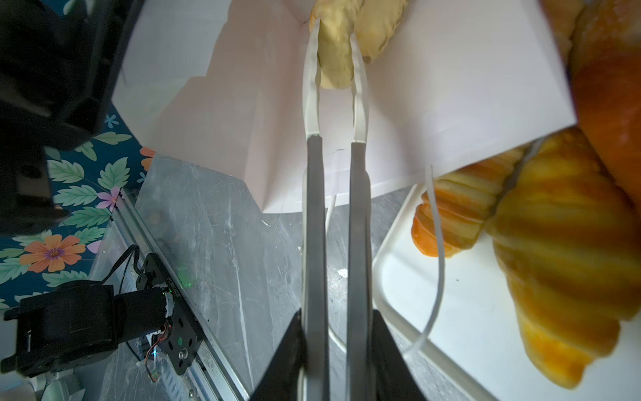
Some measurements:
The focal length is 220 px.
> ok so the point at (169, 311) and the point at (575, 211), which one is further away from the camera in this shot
The point at (169, 311)
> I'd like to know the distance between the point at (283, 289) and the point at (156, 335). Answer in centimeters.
27.0 centimeters
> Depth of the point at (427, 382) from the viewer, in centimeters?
19.1 centimeters
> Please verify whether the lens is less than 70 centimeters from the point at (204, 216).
Yes
